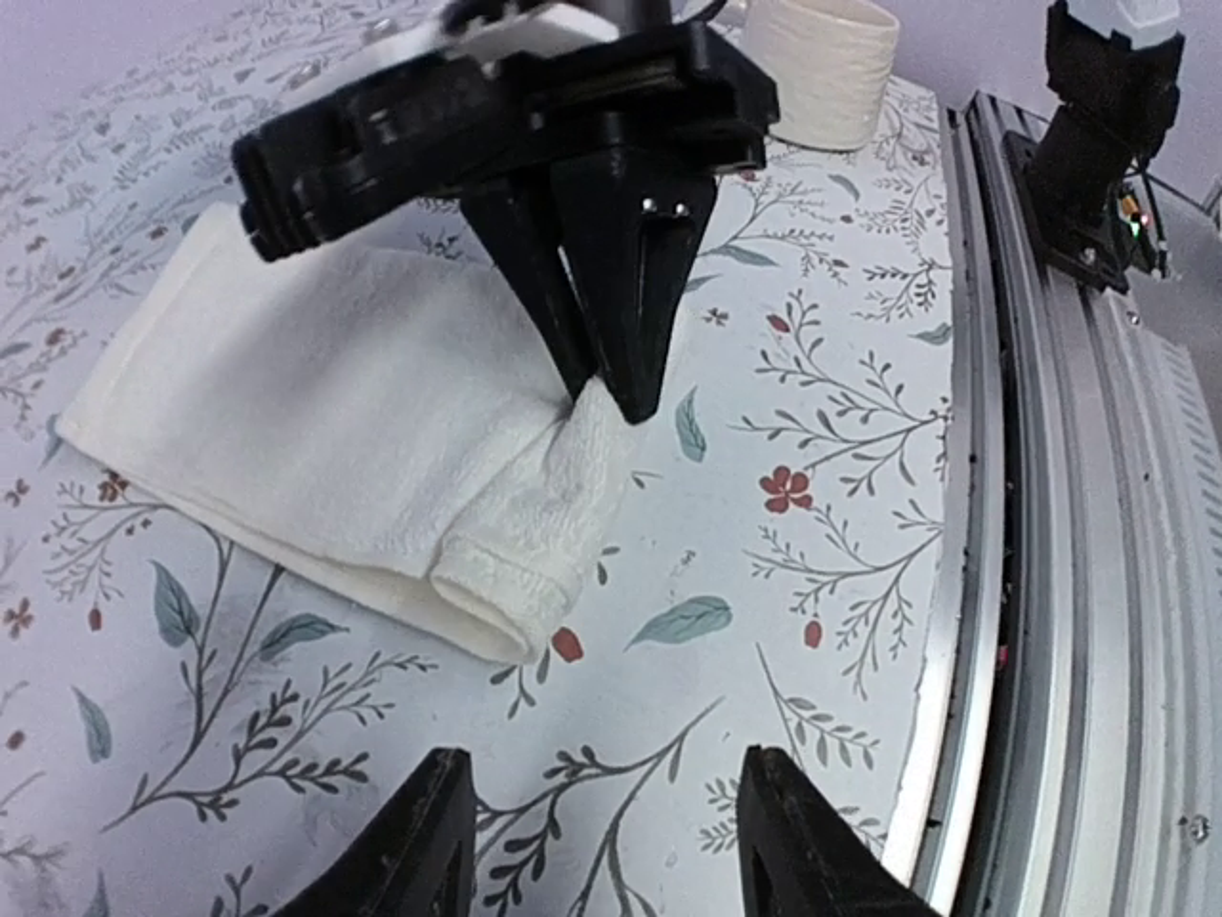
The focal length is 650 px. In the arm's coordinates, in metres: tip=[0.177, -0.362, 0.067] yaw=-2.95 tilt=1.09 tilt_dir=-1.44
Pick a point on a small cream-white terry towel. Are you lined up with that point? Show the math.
Small cream-white terry towel: pixel (354, 405)
Where the gripper would land if lowered straight down: (581, 811)
Offset right in the picture ~ -0.078 m
Offset up in the picture ~ 0.118 m
Picture right, in the arm's axes = (cos(yaw), sin(yaw)) = (cos(-2.95), sin(-2.95)) = (-0.982, -0.190)
Picture up, in the arm's axes = (-sin(yaw), cos(yaw)) = (0.190, -0.982)
Move = offset right * picture right + offset up * picture up = -0.078 * (-0.982, -0.190) + 0.118 * (0.190, -0.982) = (0.099, -0.101) m
Goal = tip + move = (0.177, -0.362) + (0.099, -0.101) = (0.276, -0.463) m
Length of the move = sqrt(0.099**2 + (-0.101)**2) = 0.141 m
Lined up (within 0.02 m)? 0.141 >= 0.02, so no
